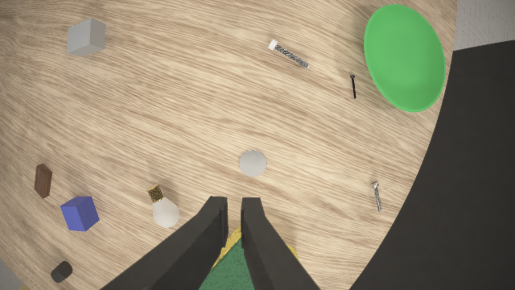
The Euclidean distance from the gripper fingertips to point <168, 171> is 12.2 centimeters.
From the fingertips, the nearer of the bulb and the bolt at <290, 55> is the bulb.
Counting only the direction the gripper points, the coin is ahead of the jaw tips by 9.5 centimeters.
The distance from the fingertips to the bolt at <353, 85> is 16.1 centimeters.
